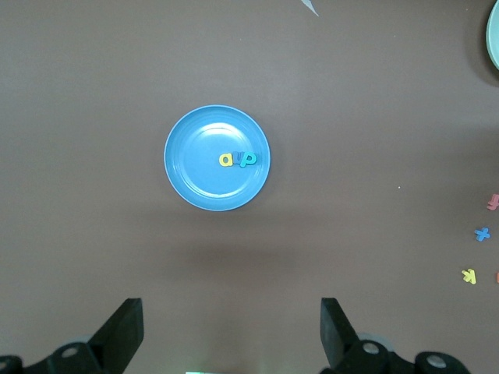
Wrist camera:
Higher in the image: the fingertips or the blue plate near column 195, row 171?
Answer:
the blue plate near column 195, row 171
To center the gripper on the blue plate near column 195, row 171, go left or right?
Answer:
left
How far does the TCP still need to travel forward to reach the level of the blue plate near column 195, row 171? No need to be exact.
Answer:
17 inches
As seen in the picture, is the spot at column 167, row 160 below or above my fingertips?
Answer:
above
